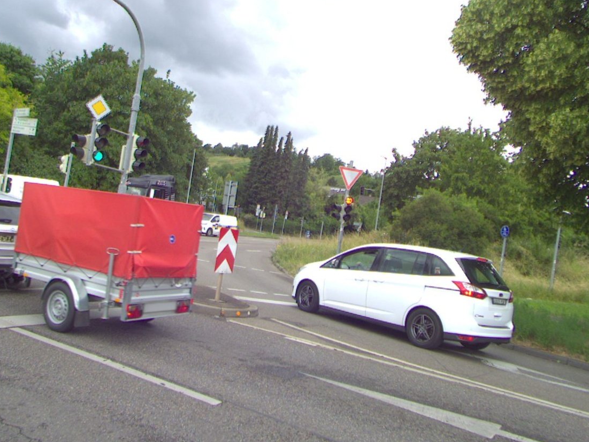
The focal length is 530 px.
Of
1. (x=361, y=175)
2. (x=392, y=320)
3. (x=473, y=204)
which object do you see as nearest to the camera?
(x=392, y=320)

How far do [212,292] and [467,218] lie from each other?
2289 centimetres

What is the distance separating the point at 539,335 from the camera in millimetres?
11177

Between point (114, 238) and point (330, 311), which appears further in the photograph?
point (330, 311)

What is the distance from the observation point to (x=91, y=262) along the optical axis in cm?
581

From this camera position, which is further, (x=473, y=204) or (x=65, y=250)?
(x=473, y=204)

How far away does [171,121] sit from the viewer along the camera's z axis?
202 ft

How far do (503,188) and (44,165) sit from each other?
41.7 meters

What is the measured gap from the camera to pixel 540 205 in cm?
1270

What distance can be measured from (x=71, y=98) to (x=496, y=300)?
5551 cm

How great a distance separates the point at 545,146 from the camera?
10699mm

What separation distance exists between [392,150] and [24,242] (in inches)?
1592

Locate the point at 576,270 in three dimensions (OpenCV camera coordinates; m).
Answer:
(14.77, 2.52, 28.88)

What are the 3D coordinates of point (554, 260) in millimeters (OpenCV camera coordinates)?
(11998, 1779, 25363)

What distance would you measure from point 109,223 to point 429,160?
4098cm

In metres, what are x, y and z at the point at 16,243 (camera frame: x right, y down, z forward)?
(-3.91, 0.30, 7.17)

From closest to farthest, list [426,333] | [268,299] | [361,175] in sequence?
1. [426,333]
2. [268,299]
3. [361,175]

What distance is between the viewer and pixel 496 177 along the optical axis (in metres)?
34.2

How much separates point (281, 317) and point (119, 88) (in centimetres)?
5069

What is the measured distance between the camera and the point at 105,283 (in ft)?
18.8

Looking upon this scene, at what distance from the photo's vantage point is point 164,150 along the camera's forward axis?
60.2m

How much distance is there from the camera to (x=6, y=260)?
7.06m

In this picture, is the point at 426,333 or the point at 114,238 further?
the point at 426,333
